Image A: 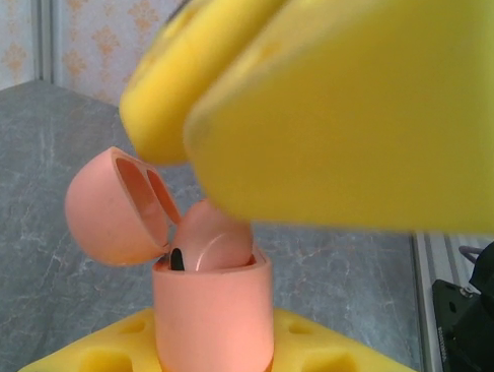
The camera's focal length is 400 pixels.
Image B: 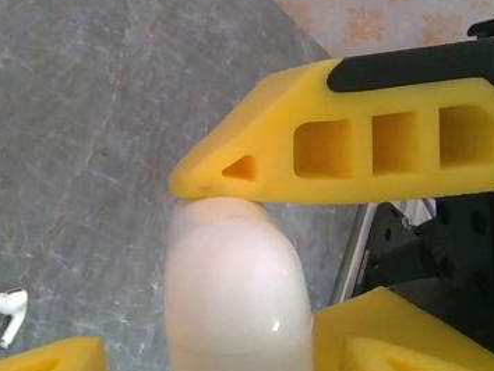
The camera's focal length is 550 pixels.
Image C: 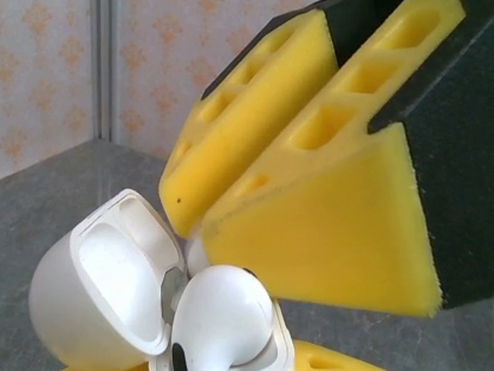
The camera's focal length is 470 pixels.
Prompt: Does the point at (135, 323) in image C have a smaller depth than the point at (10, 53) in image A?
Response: Yes.

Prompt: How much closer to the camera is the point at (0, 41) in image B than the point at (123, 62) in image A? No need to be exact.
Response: 33 cm.

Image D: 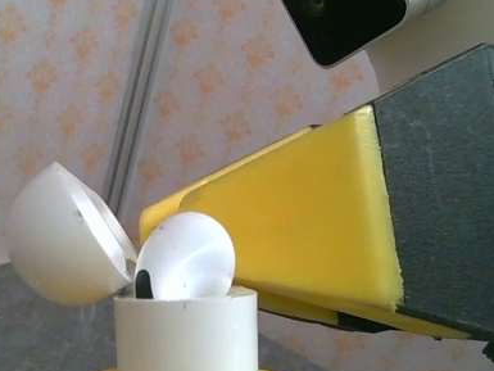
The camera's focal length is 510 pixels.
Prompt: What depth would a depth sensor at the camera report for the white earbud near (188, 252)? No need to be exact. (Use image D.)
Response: 7 cm.

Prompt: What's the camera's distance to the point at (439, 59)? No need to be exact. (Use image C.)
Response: 7 cm.

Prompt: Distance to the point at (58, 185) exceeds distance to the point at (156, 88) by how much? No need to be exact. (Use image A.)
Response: 41 cm.

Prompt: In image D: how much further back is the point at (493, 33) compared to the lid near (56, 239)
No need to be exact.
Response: 6 cm.

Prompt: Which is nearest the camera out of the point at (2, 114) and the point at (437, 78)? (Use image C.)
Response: The point at (437, 78).

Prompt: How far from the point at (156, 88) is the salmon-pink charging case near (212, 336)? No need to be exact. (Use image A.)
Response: 4 cm.

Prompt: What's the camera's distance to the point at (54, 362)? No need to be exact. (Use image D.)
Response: 55 cm.

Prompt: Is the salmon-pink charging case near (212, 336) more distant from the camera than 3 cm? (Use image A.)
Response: Yes.

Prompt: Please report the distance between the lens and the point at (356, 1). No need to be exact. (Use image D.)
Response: 15 cm.

